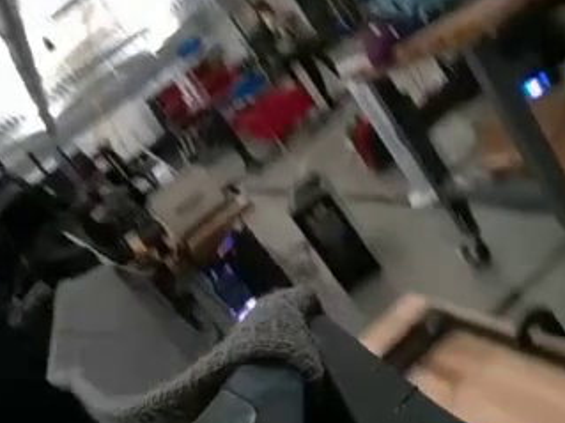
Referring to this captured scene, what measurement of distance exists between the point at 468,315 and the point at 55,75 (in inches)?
204.32

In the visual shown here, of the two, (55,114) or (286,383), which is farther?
(55,114)

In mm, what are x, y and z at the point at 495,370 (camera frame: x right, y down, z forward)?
(321, 242, 872)

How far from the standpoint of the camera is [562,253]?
2.278 meters

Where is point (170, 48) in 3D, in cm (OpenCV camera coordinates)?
(-108.0, -156.2, 552.9)

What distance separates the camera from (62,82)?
535.2 cm

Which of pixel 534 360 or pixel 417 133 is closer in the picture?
pixel 534 360

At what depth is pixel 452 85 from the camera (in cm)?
237.6

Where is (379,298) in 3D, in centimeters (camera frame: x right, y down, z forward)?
(49.2, 44.4, 293.0)

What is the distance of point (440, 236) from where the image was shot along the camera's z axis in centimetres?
306.0

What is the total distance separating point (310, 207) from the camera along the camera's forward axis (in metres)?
2.968

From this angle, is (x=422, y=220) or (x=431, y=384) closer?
(x=431, y=384)

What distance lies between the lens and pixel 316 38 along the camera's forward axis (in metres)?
5.484

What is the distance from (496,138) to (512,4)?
2.369ft

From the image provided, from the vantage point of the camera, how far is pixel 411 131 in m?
2.353

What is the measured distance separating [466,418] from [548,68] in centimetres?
208.6

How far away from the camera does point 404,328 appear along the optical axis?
1.112m

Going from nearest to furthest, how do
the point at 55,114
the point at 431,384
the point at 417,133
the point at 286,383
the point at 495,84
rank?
1. the point at 286,383
2. the point at 431,384
3. the point at 495,84
4. the point at 417,133
5. the point at 55,114

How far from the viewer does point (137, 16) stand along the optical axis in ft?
18.093

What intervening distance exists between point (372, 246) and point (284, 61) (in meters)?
2.629

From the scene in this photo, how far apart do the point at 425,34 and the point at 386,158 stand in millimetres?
2545

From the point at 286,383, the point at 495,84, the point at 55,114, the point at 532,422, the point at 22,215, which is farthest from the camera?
the point at 55,114

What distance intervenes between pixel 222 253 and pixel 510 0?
1595 mm
